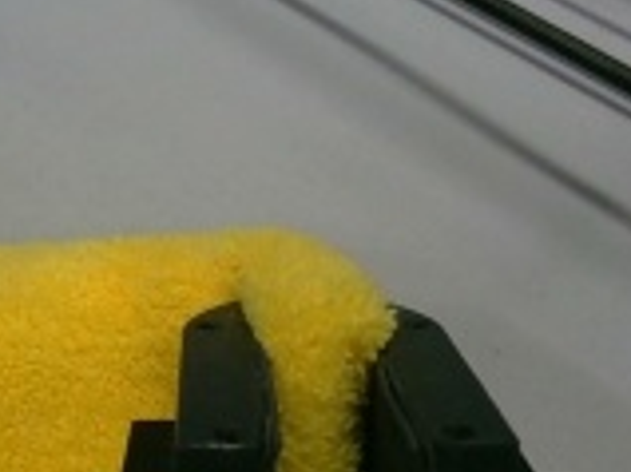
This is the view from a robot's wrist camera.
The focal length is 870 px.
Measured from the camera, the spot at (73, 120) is 179 millimeters away.
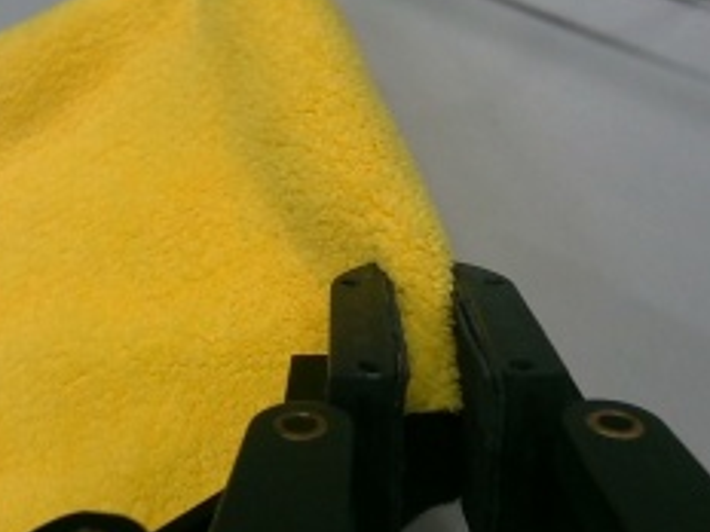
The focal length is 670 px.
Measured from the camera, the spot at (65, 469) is 116 millimeters away.
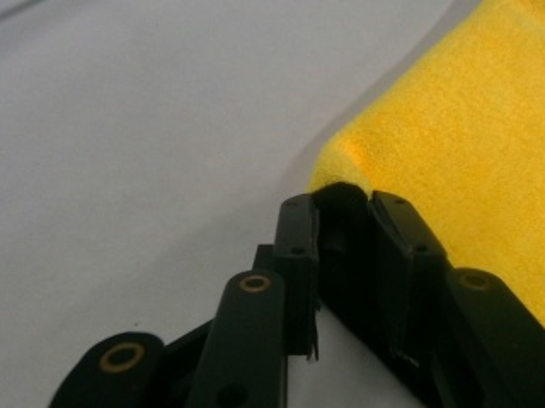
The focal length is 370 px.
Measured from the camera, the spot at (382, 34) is 162 millimeters away.
